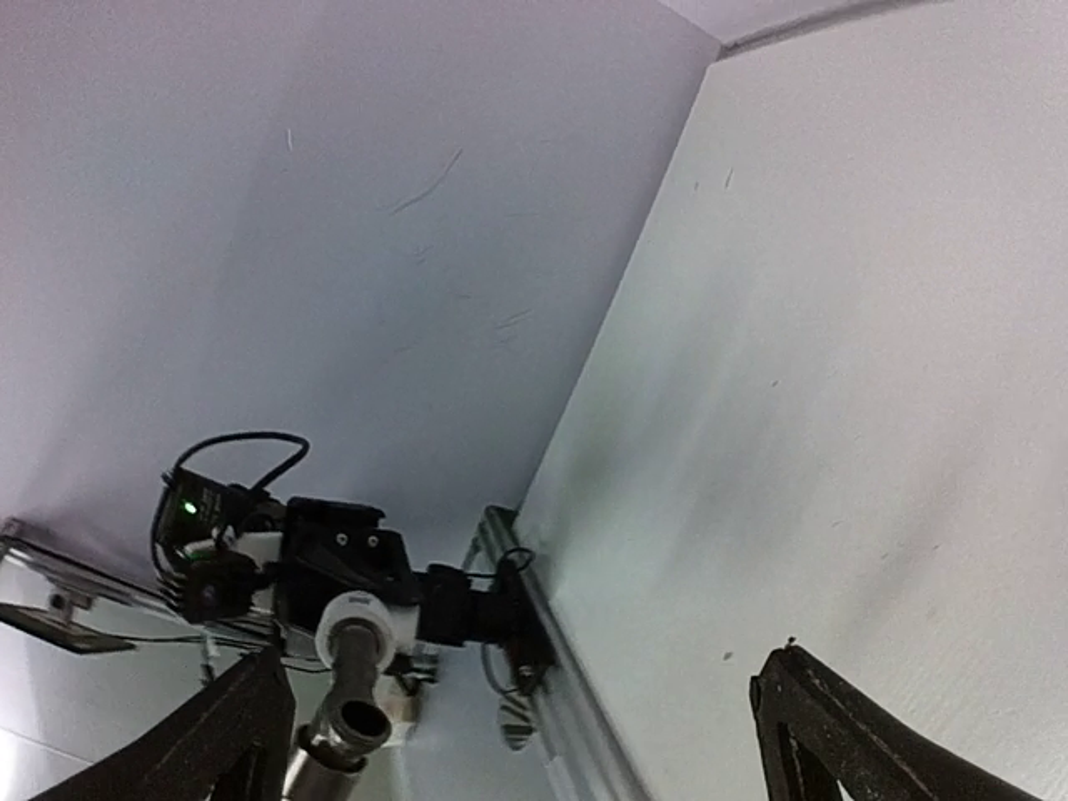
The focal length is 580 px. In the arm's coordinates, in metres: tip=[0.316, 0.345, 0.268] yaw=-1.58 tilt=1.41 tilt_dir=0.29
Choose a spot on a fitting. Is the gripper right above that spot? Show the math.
Fitting: pixel (364, 631)
Going straight down, the gripper lands at: (1012, 684)
Error right in the image ≈ -0.168 m
Error up in the image ≈ 0.068 m
Image right, in the arm's axes = (cos(yaw), sin(yaw)) = (cos(-1.58), sin(-1.58)) = (-0.009, -1.000)
Image up, in the arm's axes = (-sin(yaw), cos(yaw)) = (1.000, -0.009)
Move = error right * image right + error up * image up = -0.168 * (-0.009, -1.000) + 0.068 * (1.000, -0.009) = (0.070, 0.167) m
New position = tip + move = (0.316, 0.345) + (0.070, 0.167) = (0.386, 0.512) m
Distance to move = sqrt(0.070^2 + 0.167^2) = 0.181 m
Lined up (within 0.02 m)? 0.181 >= 0.02, so no
